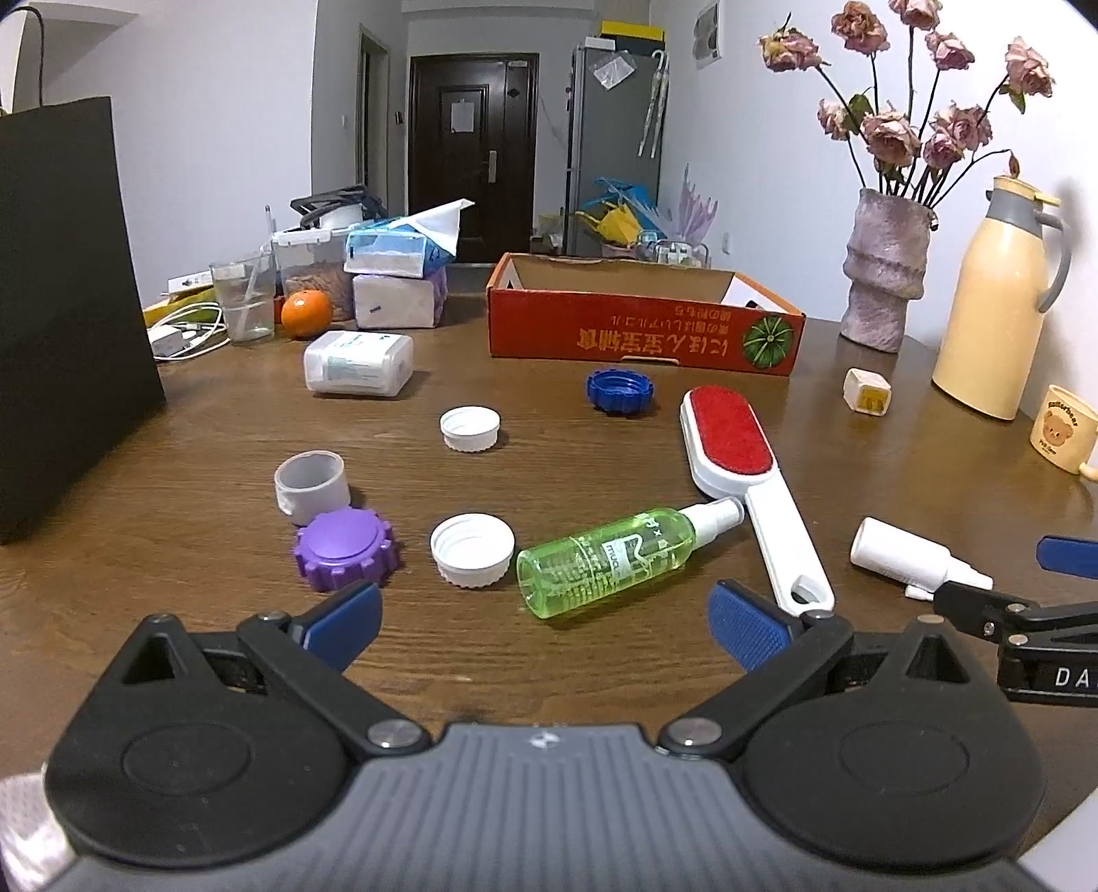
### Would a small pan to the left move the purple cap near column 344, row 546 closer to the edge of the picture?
No

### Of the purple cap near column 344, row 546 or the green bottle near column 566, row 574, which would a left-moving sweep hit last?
The purple cap

